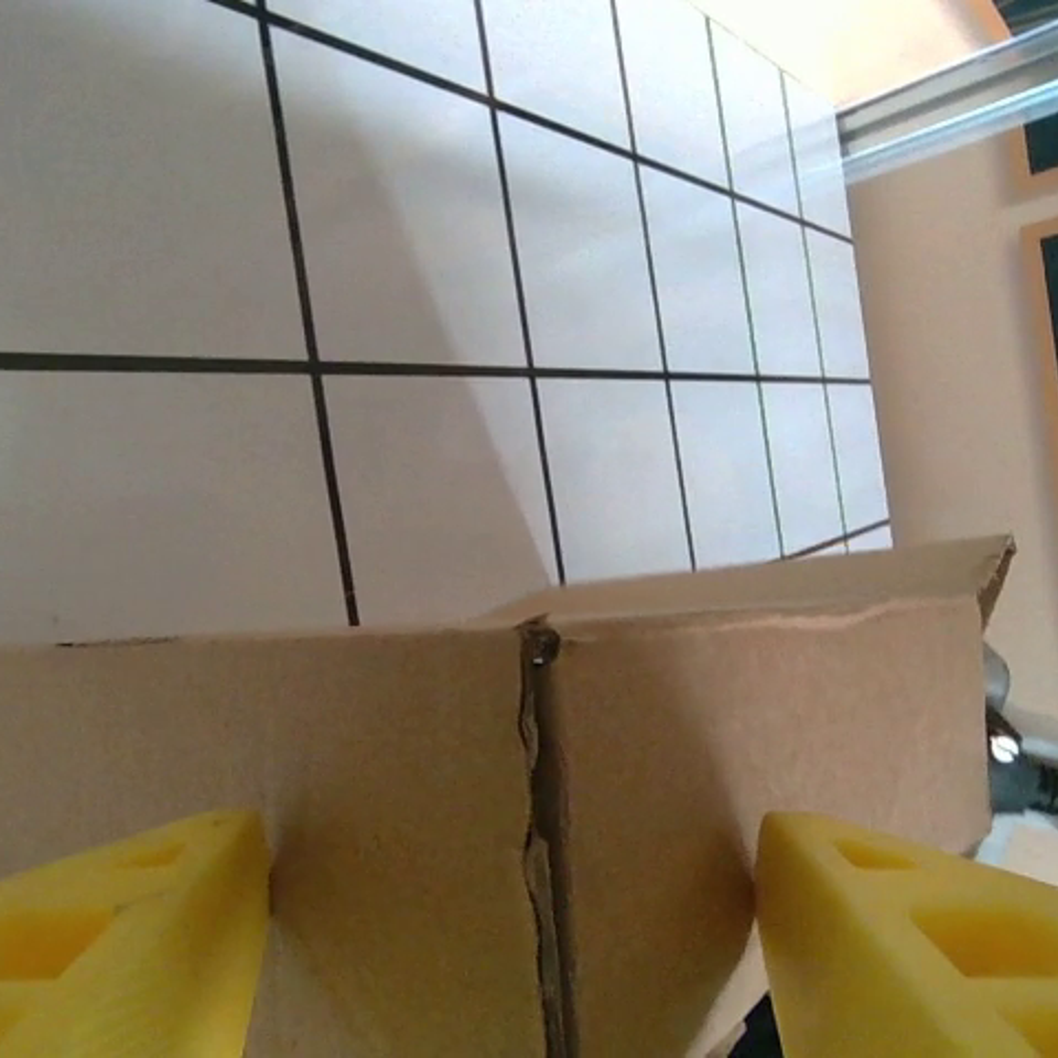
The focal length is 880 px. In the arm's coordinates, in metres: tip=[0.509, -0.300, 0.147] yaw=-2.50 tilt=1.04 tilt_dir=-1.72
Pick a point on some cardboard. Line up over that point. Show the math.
Cardboard: pixel (514, 803)
Going straight down, the gripper lands at: (507, 851)
Gap right in the image ≈ -0.016 m
Gap up in the image ≈ 0.007 m
Image right, in the arm's axes = (cos(yaw), sin(yaw)) = (cos(-2.50), sin(-2.50)) = (-0.801, -0.598)
Image up, in the arm's axes = (-sin(yaw), cos(yaw)) = (0.598, -0.801)
Move = gap right × image right + gap up × image up = -0.016 × (-0.801, -0.598) + 0.007 × (0.598, -0.801) = (0.017, 0.004) m
Goal = tip + move = (0.509, -0.300) + (0.017, 0.004) = (0.526, -0.296) m
Length of the move = √(0.017² + 0.004²) = 0.017 m
Already lined up (within 0.02 m)? 0.017 < 0.02, so yes
